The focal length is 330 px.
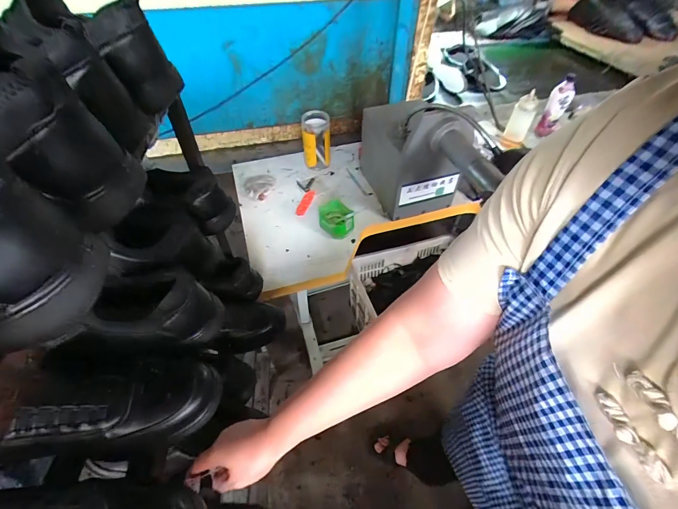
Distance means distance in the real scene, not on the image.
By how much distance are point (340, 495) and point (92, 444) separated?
1.15 m

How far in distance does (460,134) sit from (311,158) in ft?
1.70

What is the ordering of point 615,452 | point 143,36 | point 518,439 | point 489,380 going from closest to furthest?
1. point 615,452
2. point 518,439
3. point 143,36
4. point 489,380

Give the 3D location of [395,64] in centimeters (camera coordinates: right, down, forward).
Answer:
(18.5, -61.7, 106.6)

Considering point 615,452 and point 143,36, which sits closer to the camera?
point 615,452

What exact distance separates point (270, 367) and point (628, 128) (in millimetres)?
1295

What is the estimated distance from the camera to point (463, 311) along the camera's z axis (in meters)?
0.33

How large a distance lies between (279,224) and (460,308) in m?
0.71

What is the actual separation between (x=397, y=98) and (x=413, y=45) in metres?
0.17

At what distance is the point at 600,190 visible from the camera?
0.21 m

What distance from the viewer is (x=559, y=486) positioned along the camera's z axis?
0.24 m

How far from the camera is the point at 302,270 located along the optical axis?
2.794 feet

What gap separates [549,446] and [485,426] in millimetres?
385

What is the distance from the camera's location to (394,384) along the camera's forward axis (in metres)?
0.41

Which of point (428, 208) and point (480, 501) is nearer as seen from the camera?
point (480, 501)

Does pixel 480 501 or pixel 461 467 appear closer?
pixel 480 501

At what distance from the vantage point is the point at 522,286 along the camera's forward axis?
26.6cm

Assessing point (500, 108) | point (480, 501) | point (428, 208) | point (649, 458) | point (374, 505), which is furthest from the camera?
point (500, 108)

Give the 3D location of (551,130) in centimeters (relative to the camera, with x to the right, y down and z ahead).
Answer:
(81.3, -47.4, 126.0)

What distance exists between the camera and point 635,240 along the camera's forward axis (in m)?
0.20

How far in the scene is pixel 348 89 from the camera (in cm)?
121.3

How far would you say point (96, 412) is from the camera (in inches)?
12.54

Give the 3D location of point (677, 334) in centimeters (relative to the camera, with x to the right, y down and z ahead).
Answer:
(18.1, 4.3, 17.6)
